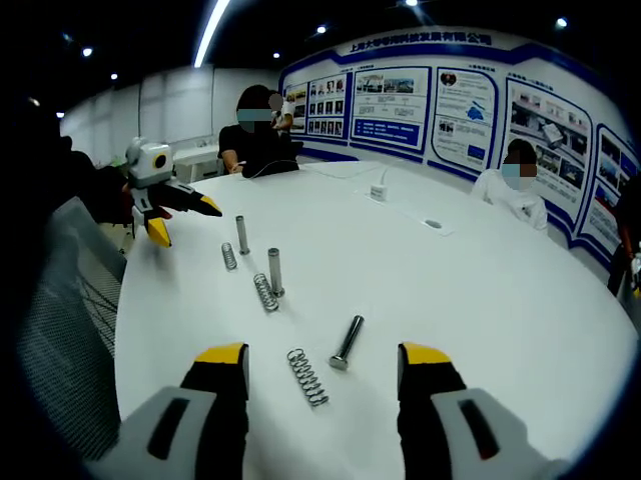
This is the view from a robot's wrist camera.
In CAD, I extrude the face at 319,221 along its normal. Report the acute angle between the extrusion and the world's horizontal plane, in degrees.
90 degrees

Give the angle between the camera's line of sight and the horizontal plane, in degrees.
30 degrees

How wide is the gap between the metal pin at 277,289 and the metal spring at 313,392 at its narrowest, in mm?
72 millimetres

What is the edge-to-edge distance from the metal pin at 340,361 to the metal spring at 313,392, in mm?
15 millimetres

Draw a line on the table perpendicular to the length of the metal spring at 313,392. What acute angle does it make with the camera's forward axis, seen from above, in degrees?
65 degrees

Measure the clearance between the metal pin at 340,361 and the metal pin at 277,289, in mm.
85 millimetres

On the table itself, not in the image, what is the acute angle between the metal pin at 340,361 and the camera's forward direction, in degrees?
20 degrees

